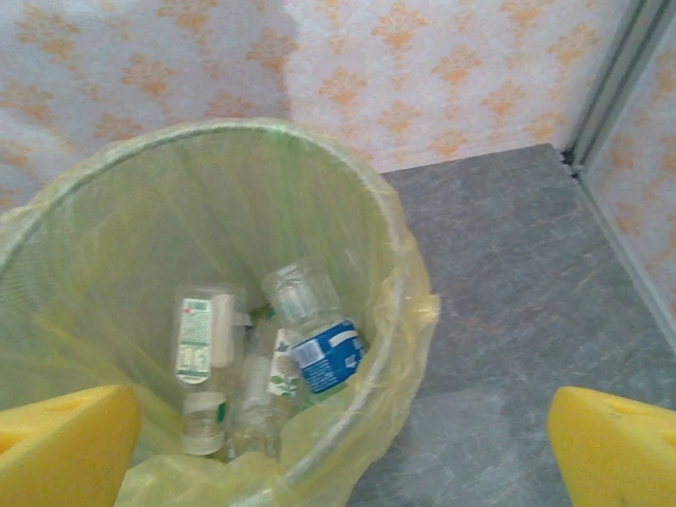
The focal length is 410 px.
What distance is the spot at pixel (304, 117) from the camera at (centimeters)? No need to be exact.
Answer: 54 cm
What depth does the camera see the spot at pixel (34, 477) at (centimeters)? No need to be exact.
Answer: 6 cm
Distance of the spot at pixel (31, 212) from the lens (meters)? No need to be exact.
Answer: 0.28 m
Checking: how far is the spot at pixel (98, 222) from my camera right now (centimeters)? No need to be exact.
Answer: 31 cm
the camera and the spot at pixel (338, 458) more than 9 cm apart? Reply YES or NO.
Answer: YES
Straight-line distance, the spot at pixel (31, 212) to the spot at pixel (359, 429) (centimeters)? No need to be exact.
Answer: 26 cm
